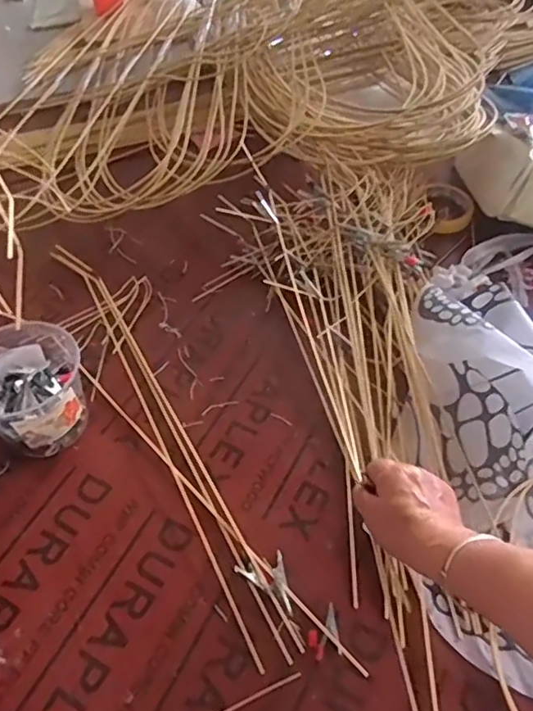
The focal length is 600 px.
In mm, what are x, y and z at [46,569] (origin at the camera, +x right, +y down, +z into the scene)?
(-211, 205, 579)

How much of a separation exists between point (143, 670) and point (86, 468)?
211 millimetres

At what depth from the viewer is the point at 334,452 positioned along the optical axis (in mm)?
660

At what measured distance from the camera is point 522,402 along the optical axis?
63.6 centimetres

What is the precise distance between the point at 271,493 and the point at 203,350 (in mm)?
207

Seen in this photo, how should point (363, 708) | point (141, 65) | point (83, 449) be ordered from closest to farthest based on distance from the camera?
point (363, 708), point (83, 449), point (141, 65)

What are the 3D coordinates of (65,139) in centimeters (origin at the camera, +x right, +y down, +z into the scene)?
(-32.1, -34.5, 96.2)

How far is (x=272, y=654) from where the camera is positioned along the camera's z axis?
1.747ft

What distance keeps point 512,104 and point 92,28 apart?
78.6cm

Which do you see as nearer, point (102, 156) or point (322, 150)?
point (322, 150)

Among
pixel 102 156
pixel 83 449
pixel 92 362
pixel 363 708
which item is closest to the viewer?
pixel 363 708

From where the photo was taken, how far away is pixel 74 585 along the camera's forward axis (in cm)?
57.1

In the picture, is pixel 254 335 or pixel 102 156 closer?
pixel 254 335

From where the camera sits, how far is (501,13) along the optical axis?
40.30 inches

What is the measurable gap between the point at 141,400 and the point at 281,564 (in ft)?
0.80

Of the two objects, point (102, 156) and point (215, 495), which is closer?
point (215, 495)

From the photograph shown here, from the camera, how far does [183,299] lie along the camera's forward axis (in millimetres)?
798

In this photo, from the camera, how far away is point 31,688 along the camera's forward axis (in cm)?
51.9

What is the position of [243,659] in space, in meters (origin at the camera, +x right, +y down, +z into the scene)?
(-0.020, 0.267, 0.531)

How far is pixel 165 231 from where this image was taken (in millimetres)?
950

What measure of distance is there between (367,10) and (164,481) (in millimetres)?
863

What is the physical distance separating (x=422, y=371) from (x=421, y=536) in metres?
0.23

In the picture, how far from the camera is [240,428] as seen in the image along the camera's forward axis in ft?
2.22
